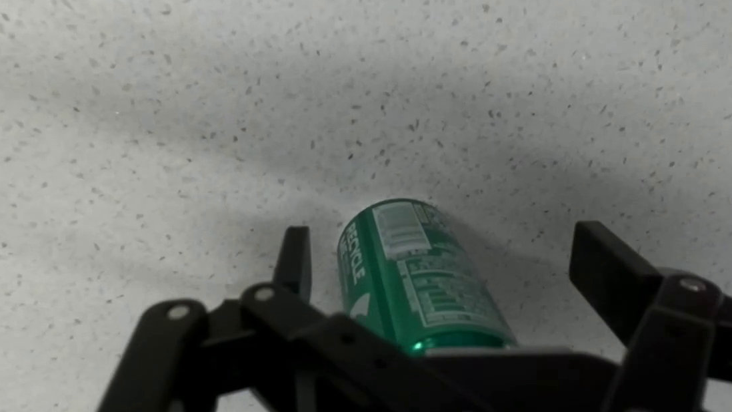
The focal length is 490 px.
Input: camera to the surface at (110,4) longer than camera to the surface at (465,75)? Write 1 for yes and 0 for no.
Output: 0
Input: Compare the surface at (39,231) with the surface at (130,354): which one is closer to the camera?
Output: The surface at (130,354) is closest.
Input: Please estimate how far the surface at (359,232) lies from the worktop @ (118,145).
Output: Best guess: 4.1 in.
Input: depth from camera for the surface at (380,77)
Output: Estimated at 7.6 in.
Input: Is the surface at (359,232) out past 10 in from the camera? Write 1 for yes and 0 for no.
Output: 0
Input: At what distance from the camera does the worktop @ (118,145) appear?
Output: Somewhere near 7.6 in.
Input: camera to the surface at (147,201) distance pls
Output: The depth is 8.0 in.
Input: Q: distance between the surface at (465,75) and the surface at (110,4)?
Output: approx 5.3 in
